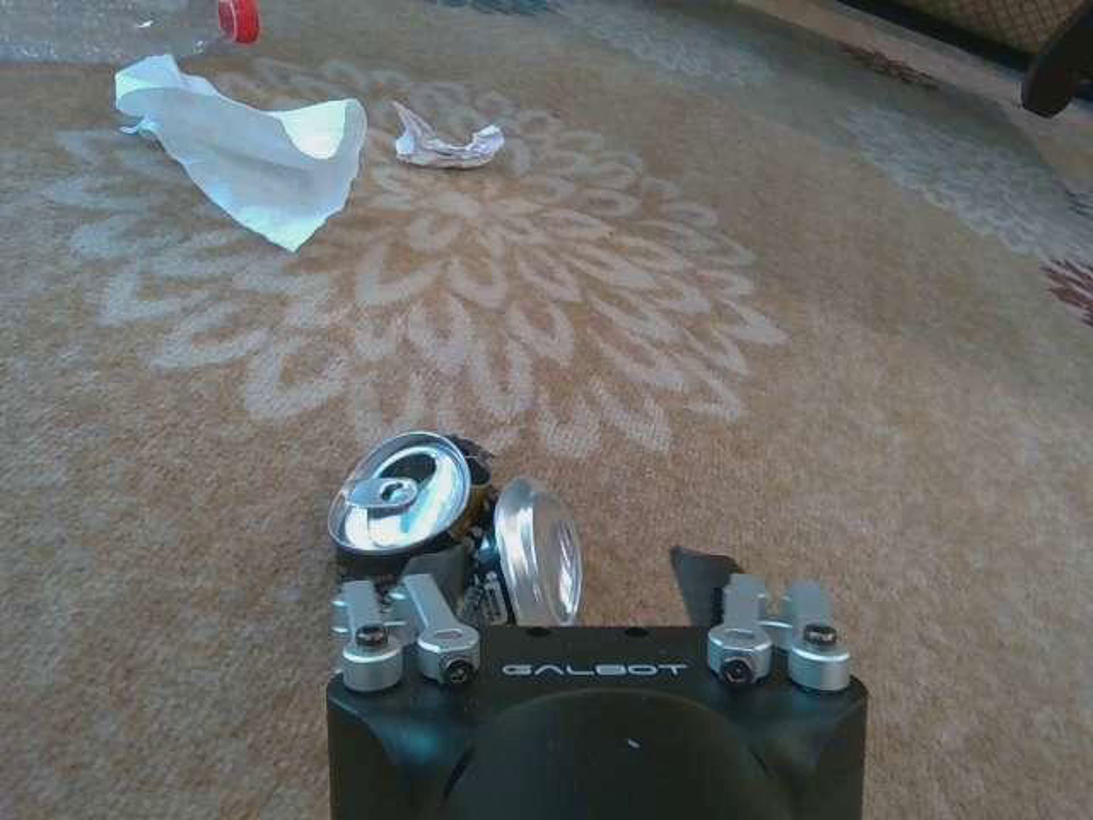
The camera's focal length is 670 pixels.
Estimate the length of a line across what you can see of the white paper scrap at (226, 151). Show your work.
True size ≈ 14.6 cm
Edges: (125, 128), (351, 181)
Size in the image = √((351 - 125)² + (181 - 128)²) = 232 px
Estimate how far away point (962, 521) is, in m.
0.364
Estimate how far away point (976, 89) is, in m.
1.255
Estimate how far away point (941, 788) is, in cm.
25.0
